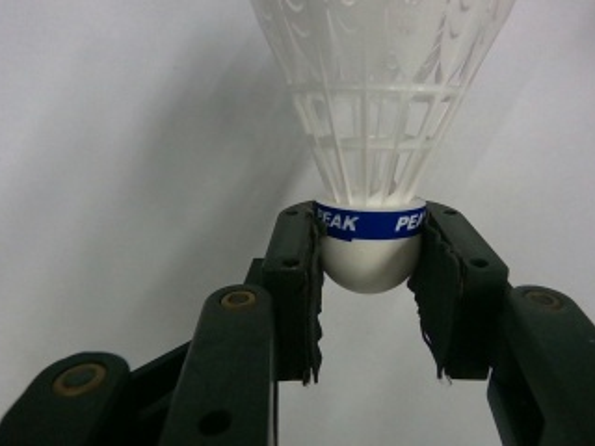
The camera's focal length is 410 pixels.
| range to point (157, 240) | 16.7 cm |
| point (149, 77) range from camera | 16.2 cm |
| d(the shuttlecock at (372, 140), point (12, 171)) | 15.6 cm |
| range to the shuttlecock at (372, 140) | 6.8 cm |
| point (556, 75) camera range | 16.1 cm |
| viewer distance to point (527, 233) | 16.6 cm |
